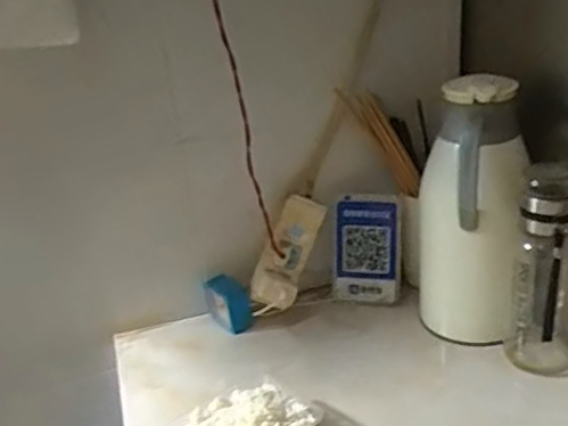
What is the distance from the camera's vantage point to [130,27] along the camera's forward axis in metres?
0.741

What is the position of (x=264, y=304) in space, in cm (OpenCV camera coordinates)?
(-2.4, 11.4, 85.4)

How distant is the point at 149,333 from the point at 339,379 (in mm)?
274

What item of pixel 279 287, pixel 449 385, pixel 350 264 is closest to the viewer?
pixel 449 385

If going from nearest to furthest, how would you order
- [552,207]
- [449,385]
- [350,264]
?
1. [552,207]
2. [449,385]
3. [350,264]

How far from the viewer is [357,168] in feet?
2.984

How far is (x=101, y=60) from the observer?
29.95 inches

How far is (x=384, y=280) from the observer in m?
0.913

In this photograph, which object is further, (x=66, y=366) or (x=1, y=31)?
(x=66, y=366)

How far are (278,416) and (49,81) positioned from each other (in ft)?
1.396

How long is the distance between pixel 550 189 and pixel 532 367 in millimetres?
214

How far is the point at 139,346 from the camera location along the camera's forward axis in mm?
892

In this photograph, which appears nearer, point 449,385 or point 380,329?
point 449,385

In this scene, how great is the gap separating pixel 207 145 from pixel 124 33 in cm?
18.0

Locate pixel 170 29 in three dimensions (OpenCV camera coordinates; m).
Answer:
(-0.117, -0.190, 0.745)

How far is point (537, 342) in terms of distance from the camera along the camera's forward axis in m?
0.765

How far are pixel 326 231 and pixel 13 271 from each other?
38.8cm

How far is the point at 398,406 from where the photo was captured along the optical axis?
2.439ft

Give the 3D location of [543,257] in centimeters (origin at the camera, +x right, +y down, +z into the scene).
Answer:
(27.8, 4.8, 71.7)

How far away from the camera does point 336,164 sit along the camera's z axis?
91.3cm

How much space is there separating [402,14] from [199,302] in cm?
46.0

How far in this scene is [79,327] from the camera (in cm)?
89.4

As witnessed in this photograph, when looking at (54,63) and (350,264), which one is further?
(350,264)
